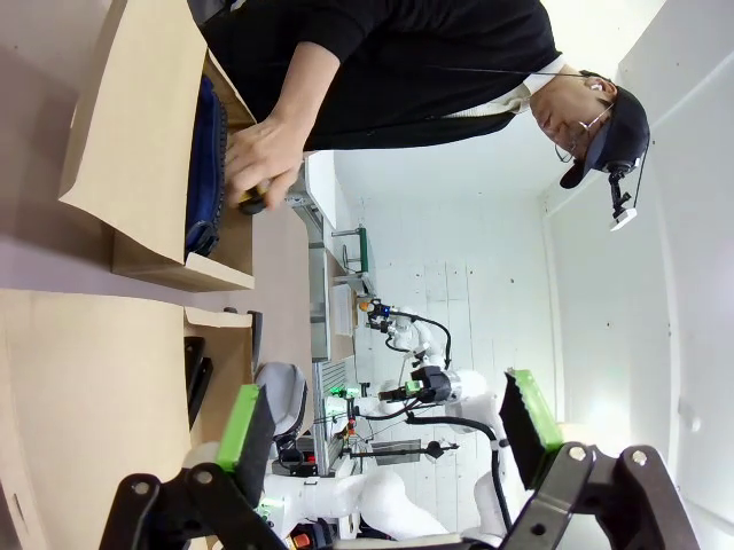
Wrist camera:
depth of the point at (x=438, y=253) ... 377.2 cm
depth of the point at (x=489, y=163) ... 321.5 cm
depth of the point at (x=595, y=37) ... 182.8 cm
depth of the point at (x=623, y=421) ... 225.7 cm
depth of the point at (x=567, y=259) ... 319.8 cm
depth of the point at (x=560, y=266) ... 334.6 cm
